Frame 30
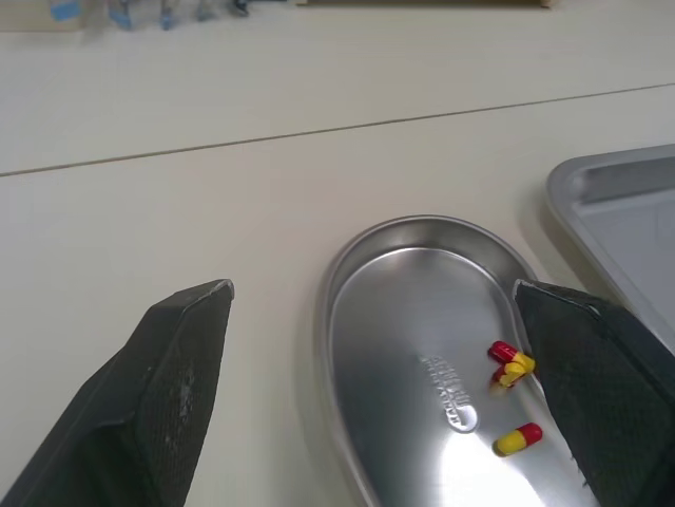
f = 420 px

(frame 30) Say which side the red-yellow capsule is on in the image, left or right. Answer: Right
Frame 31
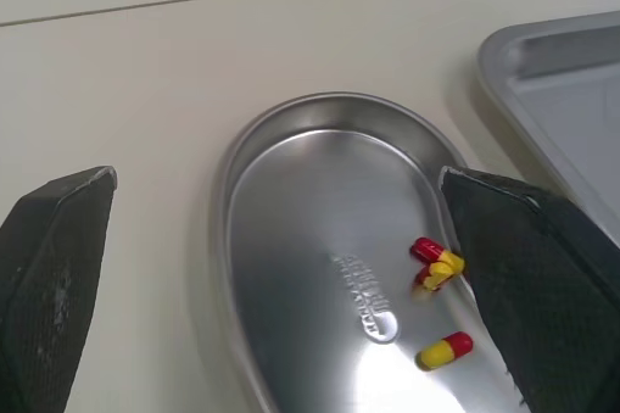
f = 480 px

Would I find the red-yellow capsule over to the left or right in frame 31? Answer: Right
